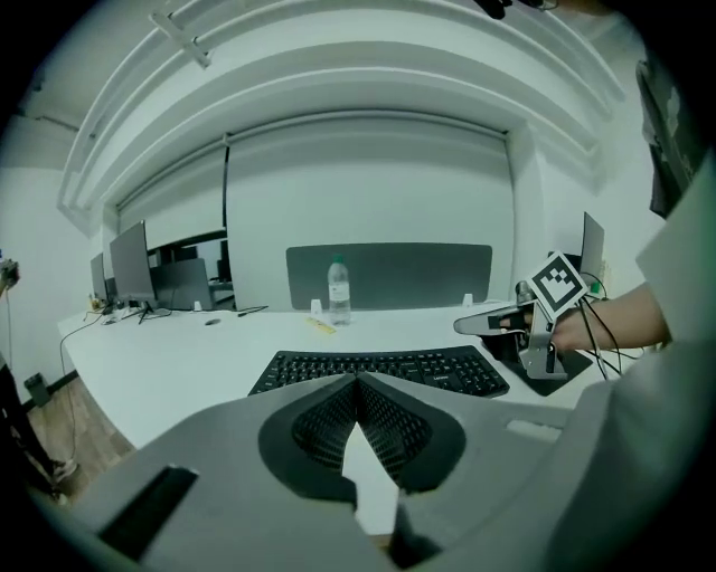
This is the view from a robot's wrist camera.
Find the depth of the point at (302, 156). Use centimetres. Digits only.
77.4
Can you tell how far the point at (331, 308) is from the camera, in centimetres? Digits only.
51.3
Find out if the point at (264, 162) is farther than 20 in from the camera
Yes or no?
Yes.
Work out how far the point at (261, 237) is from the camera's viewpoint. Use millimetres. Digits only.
861
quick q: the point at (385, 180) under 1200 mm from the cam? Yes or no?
Yes.
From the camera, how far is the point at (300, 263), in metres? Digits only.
0.588
